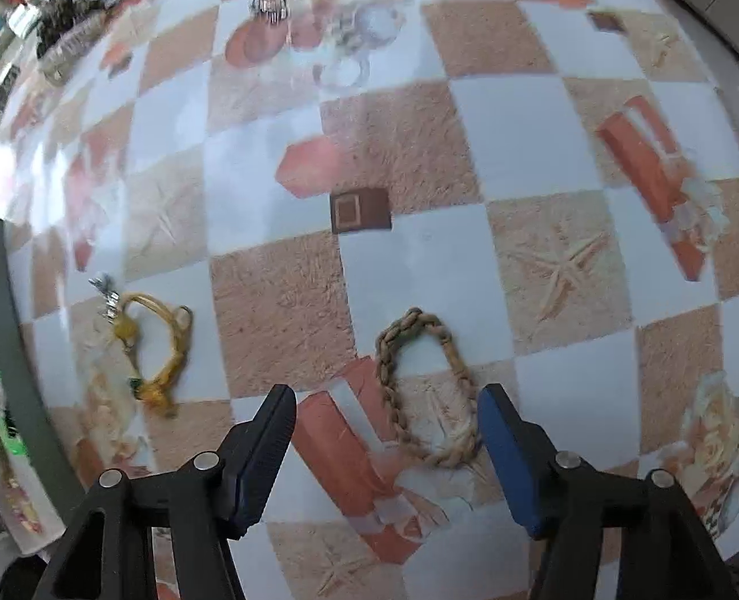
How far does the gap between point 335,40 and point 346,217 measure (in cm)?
10.7

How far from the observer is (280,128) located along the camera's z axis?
15.3 cm

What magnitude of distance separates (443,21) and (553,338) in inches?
6.87

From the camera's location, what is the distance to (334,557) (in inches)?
5.49

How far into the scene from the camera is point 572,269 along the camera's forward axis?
13.2 cm

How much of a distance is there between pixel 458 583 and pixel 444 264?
0.159 metres

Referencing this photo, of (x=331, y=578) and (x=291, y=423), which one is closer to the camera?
(x=291, y=423)

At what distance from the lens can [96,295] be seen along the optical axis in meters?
0.166

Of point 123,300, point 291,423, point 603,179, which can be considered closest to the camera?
point 291,423

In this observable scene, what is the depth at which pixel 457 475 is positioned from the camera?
13.5cm

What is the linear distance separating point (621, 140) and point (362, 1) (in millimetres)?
165

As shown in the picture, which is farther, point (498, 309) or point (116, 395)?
point (116, 395)

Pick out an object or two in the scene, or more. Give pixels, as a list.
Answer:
- tan braided rope bracelet [430,386]
- yellow cord bracelet [158,351]

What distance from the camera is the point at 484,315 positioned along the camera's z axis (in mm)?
137

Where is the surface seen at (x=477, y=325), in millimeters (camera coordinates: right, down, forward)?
(44, 10, 137)

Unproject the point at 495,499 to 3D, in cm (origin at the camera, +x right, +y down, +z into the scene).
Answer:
(5.6, 8.9, 13.1)

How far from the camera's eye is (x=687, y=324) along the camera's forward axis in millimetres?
120

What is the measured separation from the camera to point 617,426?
0.125 meters
